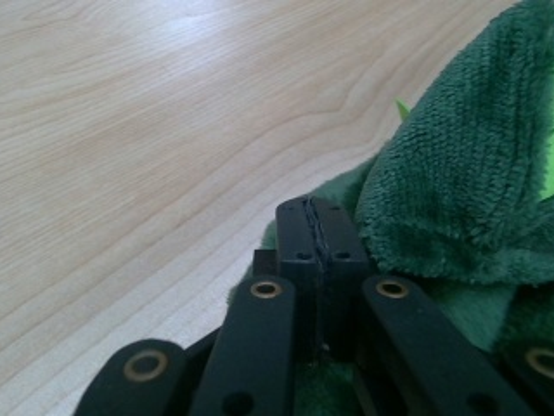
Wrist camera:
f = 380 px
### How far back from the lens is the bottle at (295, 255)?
no bottle in view

